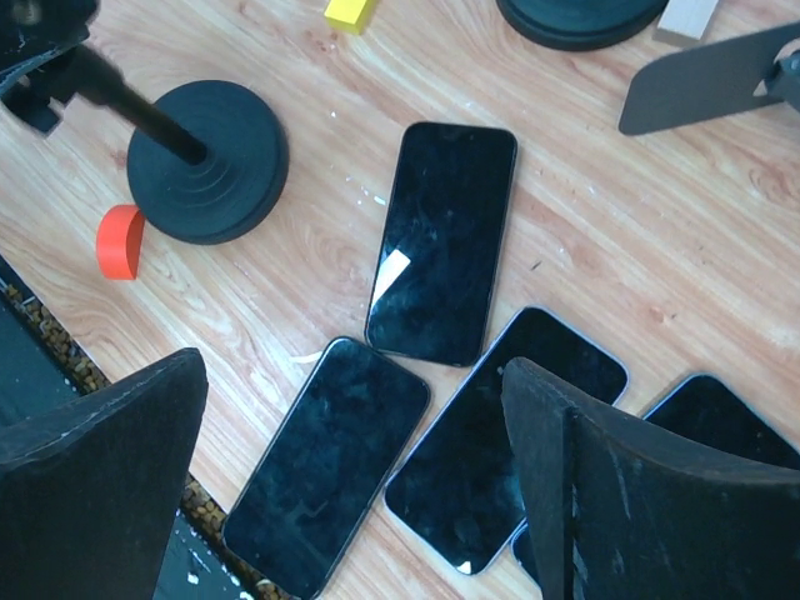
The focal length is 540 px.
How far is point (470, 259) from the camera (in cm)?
31.9
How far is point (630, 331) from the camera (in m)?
0.30
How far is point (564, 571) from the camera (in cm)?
9.8
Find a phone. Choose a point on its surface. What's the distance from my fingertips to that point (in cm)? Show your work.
Where the fingertips would meet: at (352, 362), depth ≈ 14.9 cm
Phone: at (450, 196), depth ≈ 32.7 cm
Ahead = object depth − fingertip depth = 32.7 − 14.9 = 17.8 cm
Right of the fingertips ≈ 5.3 cm
Down from the fingertips ≈ -7.9 cm
Distance = √(ahead² + right² + down²) = √(17.8² + 5.3² + (-7.9)²) = 20.2 cm
